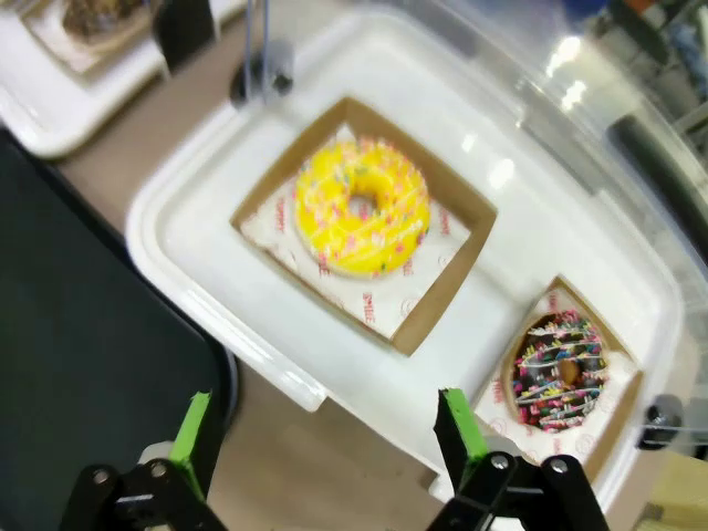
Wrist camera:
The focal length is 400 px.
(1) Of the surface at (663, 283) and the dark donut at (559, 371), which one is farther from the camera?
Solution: The surface at (663, 283)
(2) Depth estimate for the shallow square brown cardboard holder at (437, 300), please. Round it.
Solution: 27 cm
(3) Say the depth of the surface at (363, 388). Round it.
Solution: 26 cm
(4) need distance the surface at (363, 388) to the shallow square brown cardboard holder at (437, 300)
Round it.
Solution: 8 cm
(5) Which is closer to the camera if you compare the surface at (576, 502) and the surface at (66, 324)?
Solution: The surface at (576, 502)
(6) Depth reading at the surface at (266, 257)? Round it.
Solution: 25 cm
